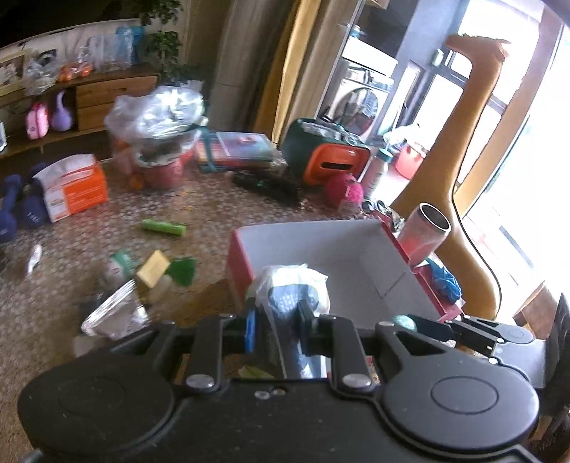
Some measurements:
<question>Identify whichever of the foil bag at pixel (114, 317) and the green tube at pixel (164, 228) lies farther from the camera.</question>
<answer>green tube</answer>
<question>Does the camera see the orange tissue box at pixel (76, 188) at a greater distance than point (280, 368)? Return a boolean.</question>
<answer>True</answer>
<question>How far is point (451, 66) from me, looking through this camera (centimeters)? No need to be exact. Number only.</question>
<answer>180</answer>
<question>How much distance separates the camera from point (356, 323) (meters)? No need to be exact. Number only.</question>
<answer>0.42</answer>
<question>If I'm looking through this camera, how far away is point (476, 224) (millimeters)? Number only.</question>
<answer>1936</answer>
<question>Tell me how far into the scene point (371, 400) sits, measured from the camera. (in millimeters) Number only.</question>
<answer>53</answer>
